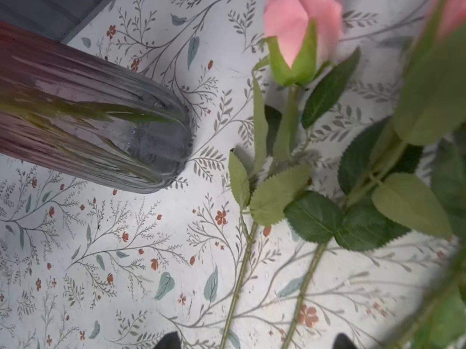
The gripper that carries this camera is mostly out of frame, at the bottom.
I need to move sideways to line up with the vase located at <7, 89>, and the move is 13.6 centimetres left.
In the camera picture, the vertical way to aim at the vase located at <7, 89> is up.
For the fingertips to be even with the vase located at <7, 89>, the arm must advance 9.0 centimetres.
